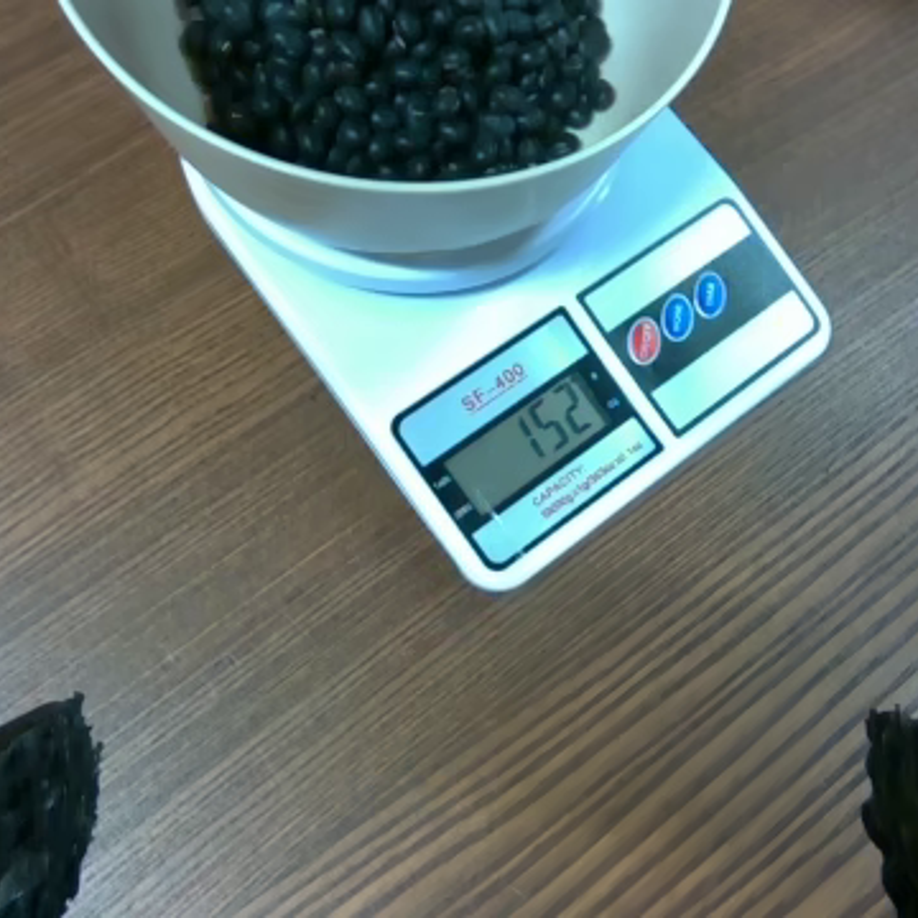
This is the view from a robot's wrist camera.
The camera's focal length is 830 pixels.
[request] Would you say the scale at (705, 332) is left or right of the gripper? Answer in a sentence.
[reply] The answer is right.
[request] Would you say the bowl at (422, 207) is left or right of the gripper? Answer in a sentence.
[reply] The answer is left.
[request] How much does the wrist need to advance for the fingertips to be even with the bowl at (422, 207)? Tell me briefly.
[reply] 0.112 meters more.
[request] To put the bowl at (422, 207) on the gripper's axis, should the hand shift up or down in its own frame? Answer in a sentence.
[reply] Move the gripper up.
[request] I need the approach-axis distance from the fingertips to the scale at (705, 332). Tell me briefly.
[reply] Roughly 0.189 meters.
